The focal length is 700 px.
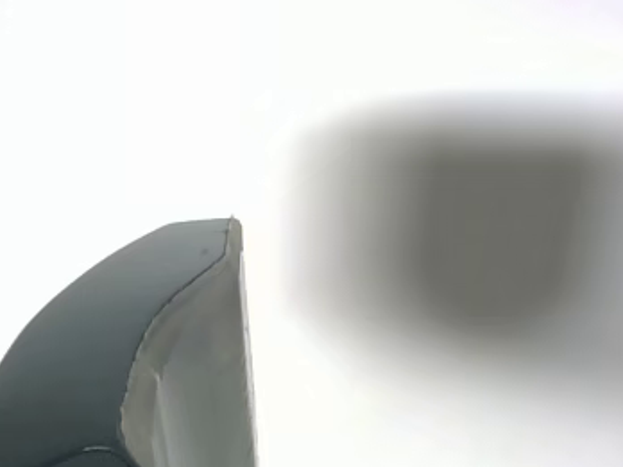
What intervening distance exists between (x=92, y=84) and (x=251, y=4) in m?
0.07

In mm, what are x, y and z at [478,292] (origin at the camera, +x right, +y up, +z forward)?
(63, -23, 275)

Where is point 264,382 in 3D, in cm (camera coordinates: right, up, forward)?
(-2.1, -6.7, 31.0)

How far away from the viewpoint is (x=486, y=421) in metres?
0.30

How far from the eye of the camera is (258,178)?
0.885ft

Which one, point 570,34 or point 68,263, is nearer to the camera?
point 570,34

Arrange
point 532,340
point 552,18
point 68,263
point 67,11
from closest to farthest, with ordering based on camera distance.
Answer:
point 552,18, point 67,11, point 532,340, point 68,263

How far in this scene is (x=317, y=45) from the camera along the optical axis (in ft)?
0.81

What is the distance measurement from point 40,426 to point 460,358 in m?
0.23

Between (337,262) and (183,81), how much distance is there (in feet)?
0.30

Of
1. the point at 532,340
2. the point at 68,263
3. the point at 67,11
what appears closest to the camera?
the point at 67,11

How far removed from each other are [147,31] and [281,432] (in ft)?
0.60

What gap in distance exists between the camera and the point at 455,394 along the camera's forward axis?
11.63 inches

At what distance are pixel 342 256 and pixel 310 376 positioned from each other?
0.200ft

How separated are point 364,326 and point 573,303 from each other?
79mm

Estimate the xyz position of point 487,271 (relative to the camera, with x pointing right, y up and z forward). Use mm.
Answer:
(66, -15, 271)

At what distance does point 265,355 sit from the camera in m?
0.30

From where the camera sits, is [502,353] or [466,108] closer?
[466,108]

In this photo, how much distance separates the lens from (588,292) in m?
0.27

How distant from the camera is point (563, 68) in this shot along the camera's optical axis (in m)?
0.24

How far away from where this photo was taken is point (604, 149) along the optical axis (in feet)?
0.81

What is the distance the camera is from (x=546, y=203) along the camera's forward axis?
256mm

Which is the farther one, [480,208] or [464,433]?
[464,433]
